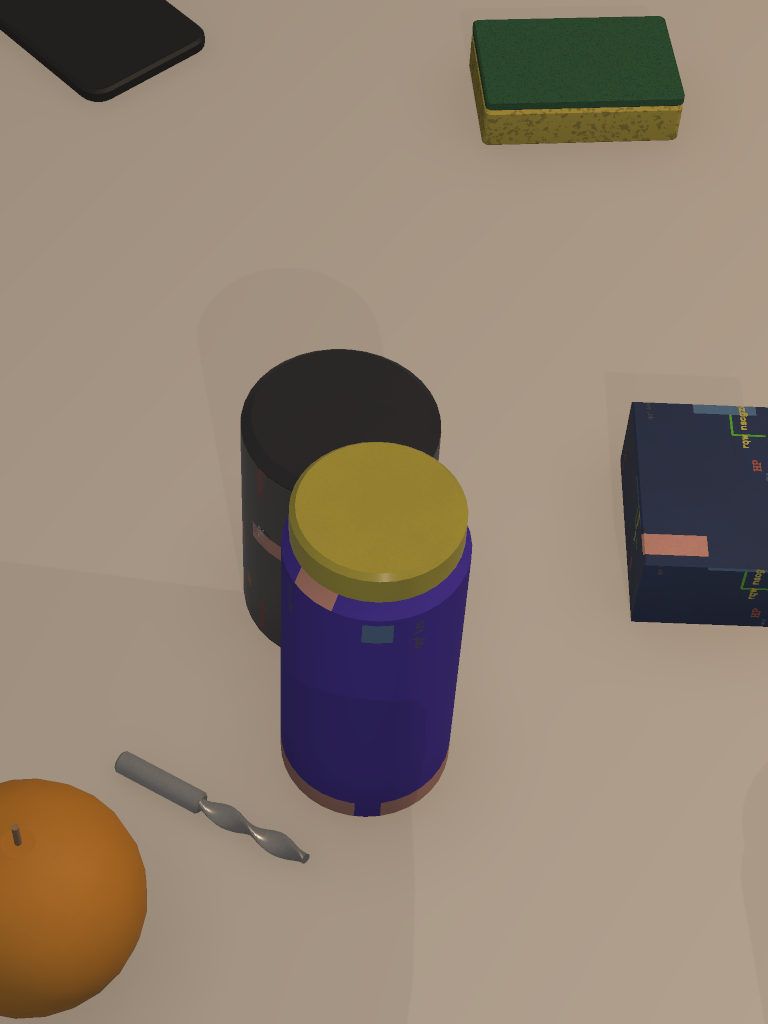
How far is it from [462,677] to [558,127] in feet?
1.052

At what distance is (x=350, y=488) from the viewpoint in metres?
0.694

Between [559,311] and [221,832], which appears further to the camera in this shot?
[559,311]

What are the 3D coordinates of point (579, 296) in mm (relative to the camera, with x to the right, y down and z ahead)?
(90, -99, 966)

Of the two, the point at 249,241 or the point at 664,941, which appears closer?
the point at 664,941

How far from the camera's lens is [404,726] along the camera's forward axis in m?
0.739

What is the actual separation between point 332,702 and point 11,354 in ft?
0.933

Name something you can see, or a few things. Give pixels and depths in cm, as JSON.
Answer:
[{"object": "sponge", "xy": [575, 80], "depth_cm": 101.7}]

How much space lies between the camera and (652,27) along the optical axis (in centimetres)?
104.5

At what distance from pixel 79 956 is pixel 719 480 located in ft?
1.068

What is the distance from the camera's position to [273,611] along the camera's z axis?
2.680ft

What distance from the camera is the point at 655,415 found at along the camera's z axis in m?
0.869

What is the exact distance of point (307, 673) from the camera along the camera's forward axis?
0.725 metres

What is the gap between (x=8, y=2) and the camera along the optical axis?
1.070 metres

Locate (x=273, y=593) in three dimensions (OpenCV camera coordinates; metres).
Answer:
(-0.043, 0.031, 0.808)

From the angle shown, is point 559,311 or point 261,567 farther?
point 559,311

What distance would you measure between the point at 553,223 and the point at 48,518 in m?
0.288

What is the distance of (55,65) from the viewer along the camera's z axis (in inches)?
41.03
